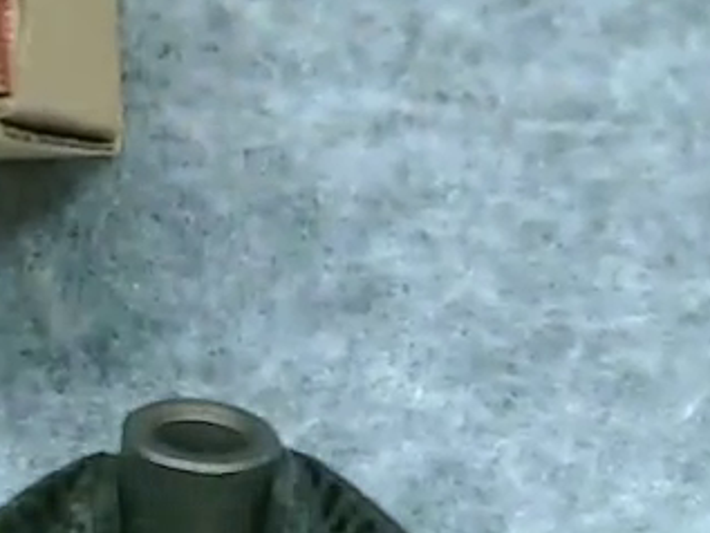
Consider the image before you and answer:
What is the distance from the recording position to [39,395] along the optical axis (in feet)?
0.520

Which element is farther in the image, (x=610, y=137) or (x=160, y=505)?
(x=610, y=137)

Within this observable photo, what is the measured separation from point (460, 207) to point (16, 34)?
0.232 feet

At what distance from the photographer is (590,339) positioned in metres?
0.153

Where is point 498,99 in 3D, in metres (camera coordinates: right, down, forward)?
(0.021, -0.024, 0.151)

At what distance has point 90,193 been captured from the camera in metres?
0.156

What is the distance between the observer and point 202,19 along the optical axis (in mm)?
153

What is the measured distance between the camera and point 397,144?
0.500 ft

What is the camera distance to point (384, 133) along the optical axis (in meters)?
0.152

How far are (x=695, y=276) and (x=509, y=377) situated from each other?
0.030 metres

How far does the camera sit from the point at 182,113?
0.505 ft

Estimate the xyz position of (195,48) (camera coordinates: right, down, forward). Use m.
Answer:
(-0.024, -0.033, 0.153)

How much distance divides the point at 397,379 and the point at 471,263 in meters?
0.021

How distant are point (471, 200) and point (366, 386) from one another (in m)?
0.032

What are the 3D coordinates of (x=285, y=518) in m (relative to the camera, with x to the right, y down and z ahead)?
(-0.008, 0.028, 0.110)

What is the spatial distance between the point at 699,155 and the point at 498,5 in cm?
3.6

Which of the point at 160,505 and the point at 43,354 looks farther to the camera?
the point at 43,354

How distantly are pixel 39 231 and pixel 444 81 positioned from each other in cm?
6.7

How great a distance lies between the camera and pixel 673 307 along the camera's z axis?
152mm

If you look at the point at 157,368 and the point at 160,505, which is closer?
the point at 160,505

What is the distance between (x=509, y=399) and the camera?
0.154 meters
